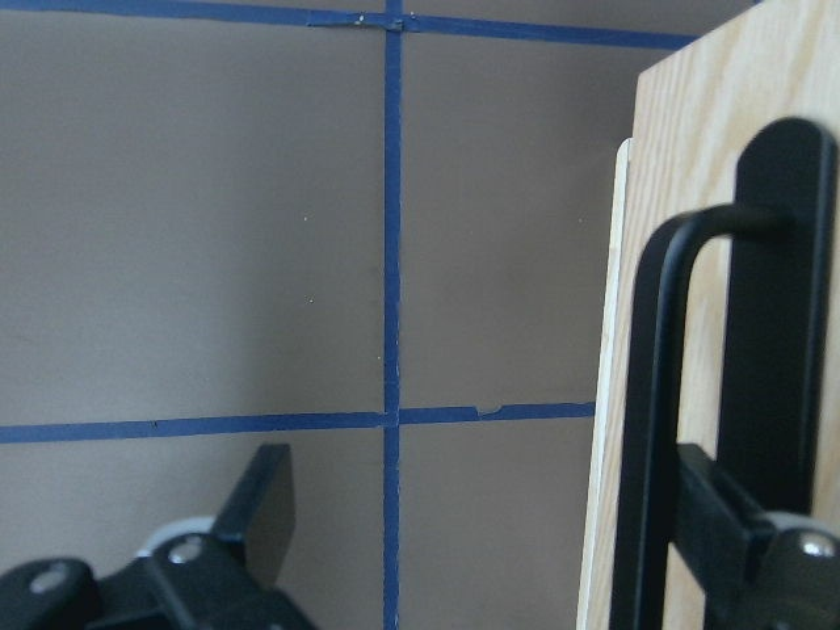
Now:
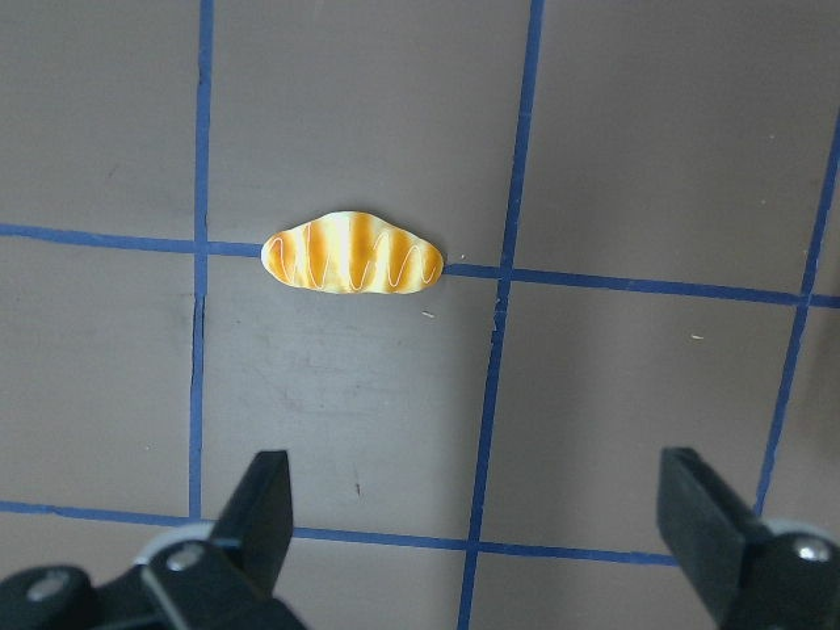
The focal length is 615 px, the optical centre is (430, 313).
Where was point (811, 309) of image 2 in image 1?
[403, 428]
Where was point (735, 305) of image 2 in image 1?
[303, 436]
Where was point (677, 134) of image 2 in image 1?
[179, 226]
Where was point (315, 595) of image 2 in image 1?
out of view
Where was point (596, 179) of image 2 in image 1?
[76, 293]
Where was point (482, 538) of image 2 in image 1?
out of view
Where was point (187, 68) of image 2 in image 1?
out of view
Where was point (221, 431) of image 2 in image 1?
out of view
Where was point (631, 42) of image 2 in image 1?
[91, 114]
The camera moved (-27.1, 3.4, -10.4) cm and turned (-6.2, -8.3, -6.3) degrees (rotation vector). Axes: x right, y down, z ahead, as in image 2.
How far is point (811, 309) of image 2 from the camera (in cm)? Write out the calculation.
Match in image 1: (403, 428)
Lens distortion: small
With the camera's turn undone = (403, 428) rotated by (6.2, 8.3, 6.3) degrees = (483, 362)
Parallax in x = 483 - 811 = -328 px
Pixels from centre = 483 - 430 = 53 px
Depth = (focal length * move right - pixels from centre * move ahead) / parallax = (615 * (-27.1) - 53 * (-10.4)) / (-328) = (-16666.5 - (-551.2)) / (-328) = -16115.3 / (-328) = 49.1 cm
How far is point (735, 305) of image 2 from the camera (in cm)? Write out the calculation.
Match in image 1: (303, 436)
Lens distortion: small
With the camera's turn undone = (303, 436) rotated by (6.2, 8.3, 6.3) degrees = (386, 357)
Parallax in x = 386 - 735 = -349 px
Pixels from centre = 386 - 430 = -44 px
Depth = (focal length * move right - pixels from centre * move ahead) / parallax = (615 * (-27.1) - (-44) * (-10.4)) / (-349) = (-16666.5 - 457.6) / (-349) = -17124.1 / (-349) = 49.1 cm
